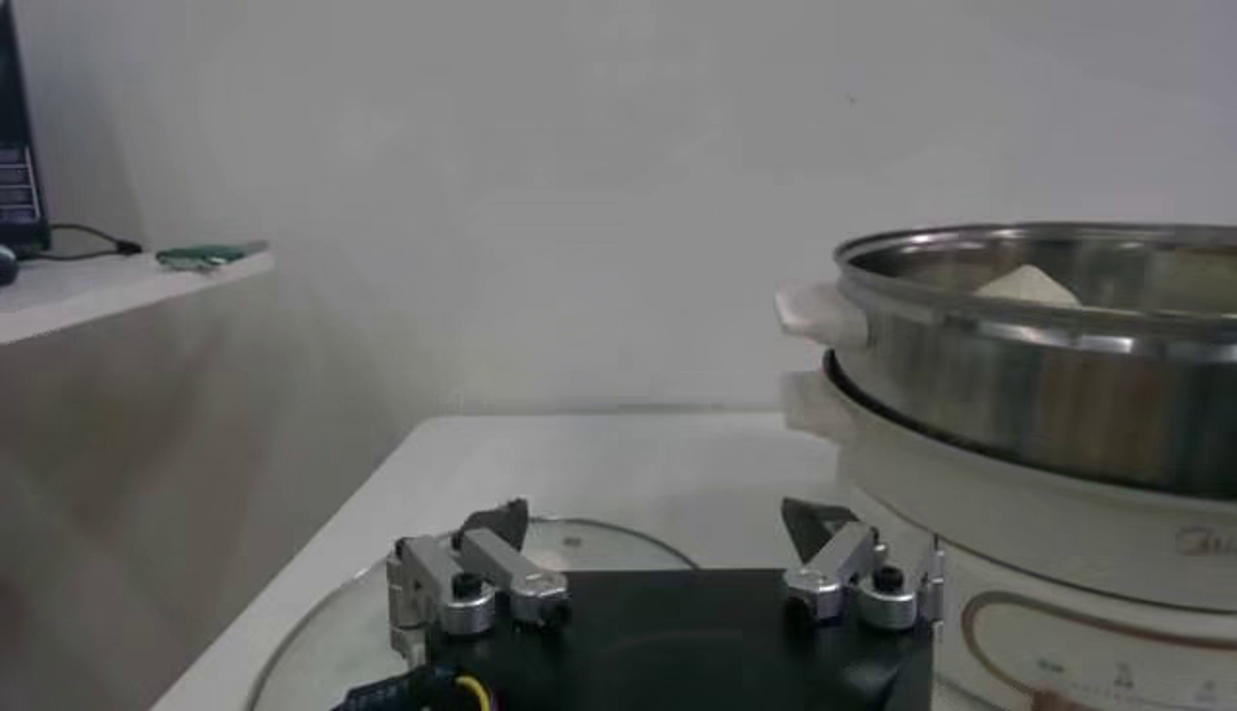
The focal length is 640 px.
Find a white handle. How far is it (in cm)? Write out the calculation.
Pixel: (818, 313)
Endpoints: (779, 320), (862, 313)
Apparent size = √((862 − 779)² + (320 − 313)²) = 83 px
Actual size ≈ 4.4 cm
Depth = focal length × actual size ÷ apparent size = 640 × 4.4 ÷ 83 = 33.9 cm
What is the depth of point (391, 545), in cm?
50.2
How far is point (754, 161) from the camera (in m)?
0.637
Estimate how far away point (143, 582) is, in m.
0.881
